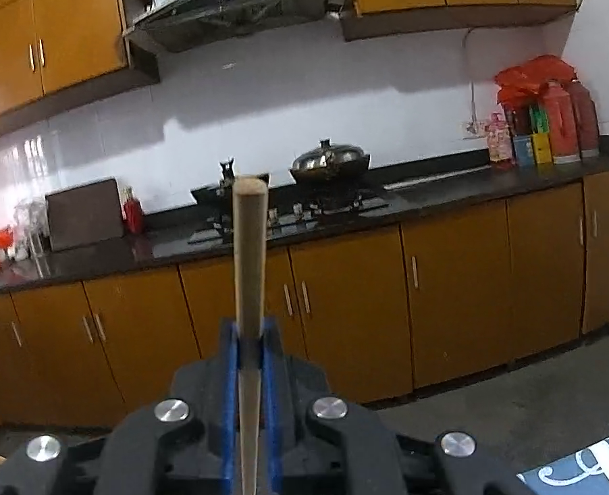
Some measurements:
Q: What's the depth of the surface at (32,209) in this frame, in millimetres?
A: ~1756 mm
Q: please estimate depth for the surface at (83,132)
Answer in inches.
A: ~70.6 in
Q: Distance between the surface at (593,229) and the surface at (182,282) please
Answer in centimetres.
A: ~160.7 cm
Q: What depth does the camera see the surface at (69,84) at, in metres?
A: ~1.388 m
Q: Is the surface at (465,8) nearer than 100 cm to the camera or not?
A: nope
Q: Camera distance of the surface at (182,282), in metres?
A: ~1.376 m
